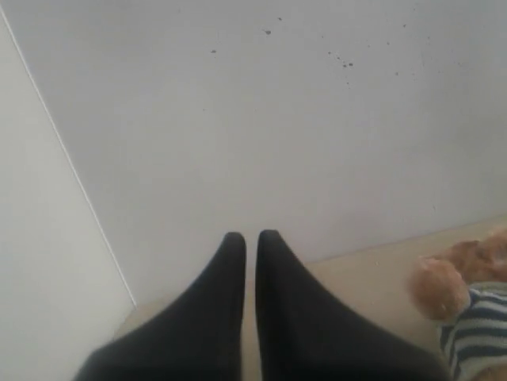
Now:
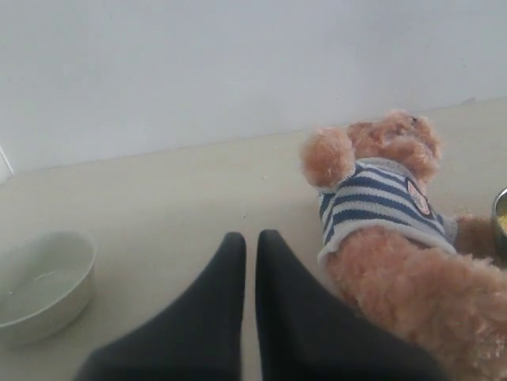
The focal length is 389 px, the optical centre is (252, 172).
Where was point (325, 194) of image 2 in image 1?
[443, 327]
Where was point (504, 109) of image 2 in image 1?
out of view
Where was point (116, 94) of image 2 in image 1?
[221, 226]
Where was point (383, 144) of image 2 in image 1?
[496, 266]
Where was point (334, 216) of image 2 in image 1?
[458, 353]
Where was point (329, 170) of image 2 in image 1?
[443, 306]
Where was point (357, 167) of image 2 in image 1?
[472, 295]
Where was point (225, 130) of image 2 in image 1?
[322, 249]
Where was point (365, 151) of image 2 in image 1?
[477, 274]
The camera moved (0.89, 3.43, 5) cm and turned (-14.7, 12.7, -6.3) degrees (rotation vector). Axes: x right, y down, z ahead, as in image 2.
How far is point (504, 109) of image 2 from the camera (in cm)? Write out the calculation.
In image 1: out of view, so can't triangulate
Depth: about 68.5 cm
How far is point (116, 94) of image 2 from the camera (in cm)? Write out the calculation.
In image 1: (221, 226)
Lens distortion: small
Corrected for the turn = (221, 226) rotated by (14.7, -12.7, 6.3) degrees = (131, 117)
Parallax in y = 117 - 94 = 23 px
Pixels from centre = 117 - 172 = -55 px
Depth = (focal length * move down - pixels from centre * move ahead) / parallax = (389 * 3.43 - (-55) * 5) / 23 = (1334.27 - (-275)) / 23 = 1609.27 / 23 = 70.0 cm
